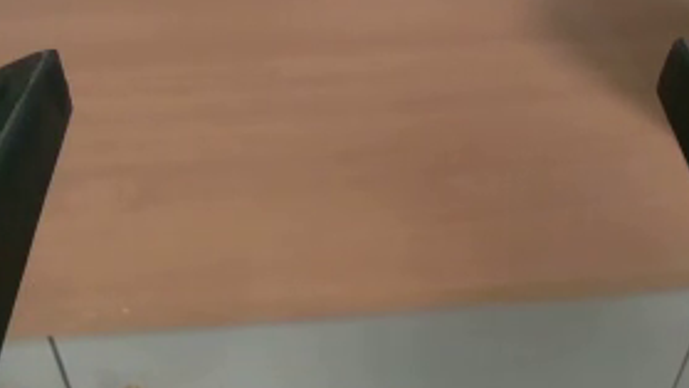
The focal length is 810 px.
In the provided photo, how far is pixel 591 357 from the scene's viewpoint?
0.49 meters

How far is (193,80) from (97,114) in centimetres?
7.3

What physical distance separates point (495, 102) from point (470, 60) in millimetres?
53

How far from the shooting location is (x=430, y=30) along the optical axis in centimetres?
62.0

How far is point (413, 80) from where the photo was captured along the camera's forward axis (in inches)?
22.61

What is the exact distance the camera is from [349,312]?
1.409 feet

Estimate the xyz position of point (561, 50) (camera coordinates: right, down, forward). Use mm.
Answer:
(161, -107, 599)

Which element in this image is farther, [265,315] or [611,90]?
[611,90]

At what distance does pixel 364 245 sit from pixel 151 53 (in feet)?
0.83

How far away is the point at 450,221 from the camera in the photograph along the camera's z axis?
1.560 ft

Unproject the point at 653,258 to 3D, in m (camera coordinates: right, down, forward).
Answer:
(0.168, 0.034, 0.456)

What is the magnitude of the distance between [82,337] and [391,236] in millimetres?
175

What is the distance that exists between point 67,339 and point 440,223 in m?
0.21

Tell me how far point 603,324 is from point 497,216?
0.268ft

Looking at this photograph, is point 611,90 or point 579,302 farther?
point 611,90

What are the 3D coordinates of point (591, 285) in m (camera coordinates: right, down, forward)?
(0.130, 0.047, 0.442)

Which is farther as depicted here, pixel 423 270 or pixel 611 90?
pixel 611 90

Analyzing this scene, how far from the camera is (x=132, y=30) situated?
24.59 inches

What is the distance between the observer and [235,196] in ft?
1.61

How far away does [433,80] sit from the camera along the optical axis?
1.884 feet

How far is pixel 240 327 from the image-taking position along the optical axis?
424 mm
